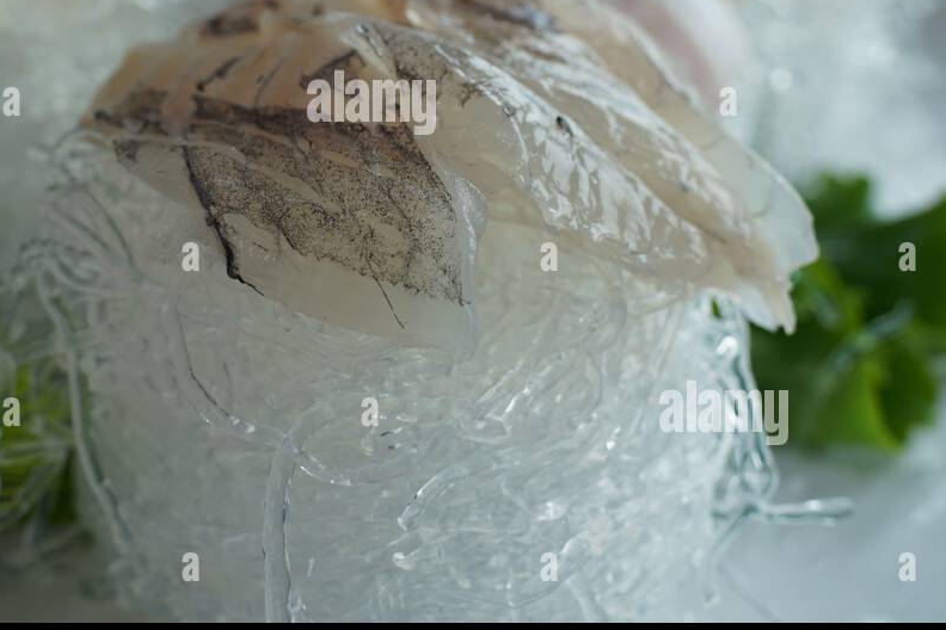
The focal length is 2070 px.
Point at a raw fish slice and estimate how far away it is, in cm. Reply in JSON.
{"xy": [481, 154], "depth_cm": 18.9}
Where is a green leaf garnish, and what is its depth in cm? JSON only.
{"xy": [872, 320], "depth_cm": 25.9}
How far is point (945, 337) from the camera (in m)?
0.25
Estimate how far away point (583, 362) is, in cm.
19.5
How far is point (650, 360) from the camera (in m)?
0.20
